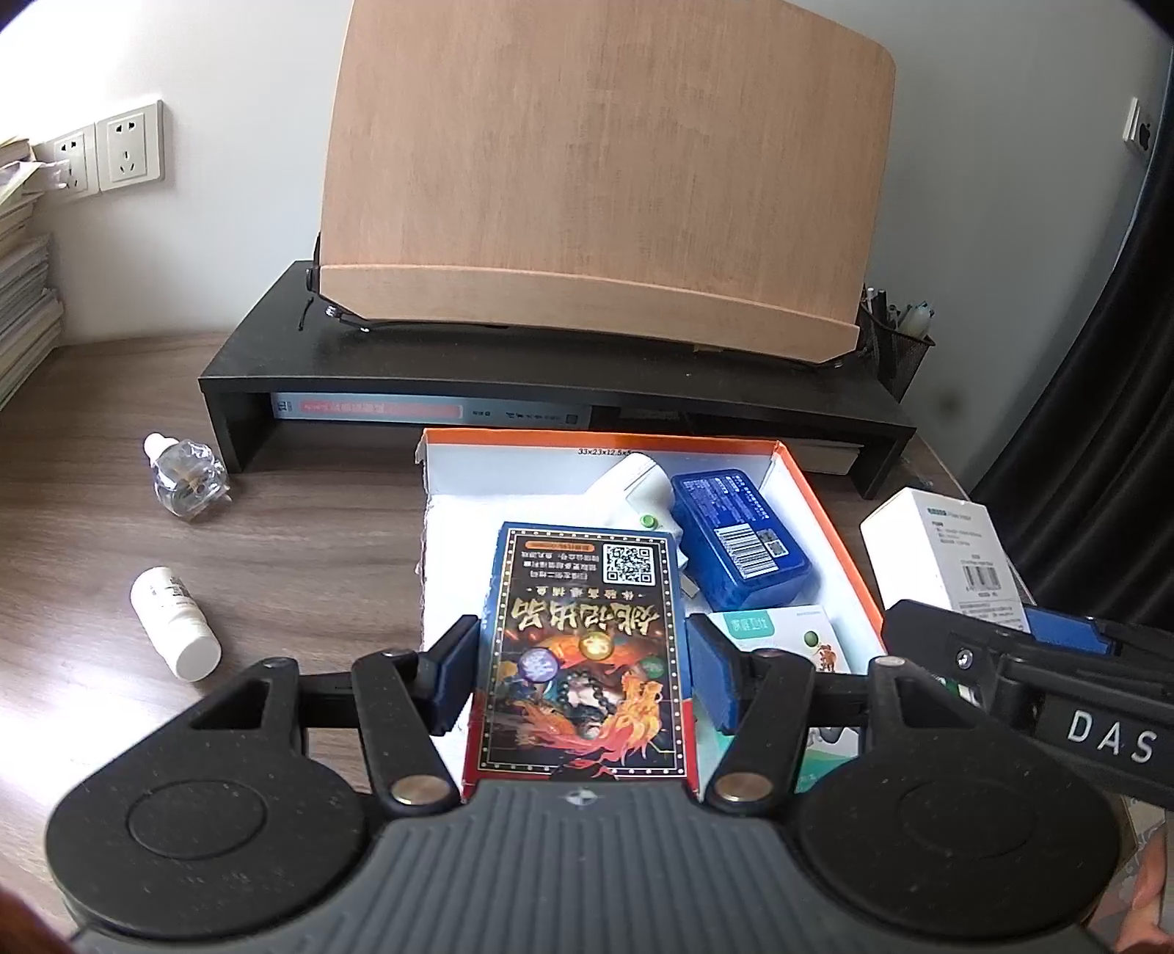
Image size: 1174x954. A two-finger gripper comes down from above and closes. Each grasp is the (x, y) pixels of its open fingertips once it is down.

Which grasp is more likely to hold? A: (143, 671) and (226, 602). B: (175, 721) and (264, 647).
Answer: A

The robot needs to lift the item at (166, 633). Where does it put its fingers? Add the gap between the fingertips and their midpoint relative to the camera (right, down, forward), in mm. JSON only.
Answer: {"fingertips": [[144, 661], [219, 603]], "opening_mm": 55, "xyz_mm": [-206, 66, 219]}

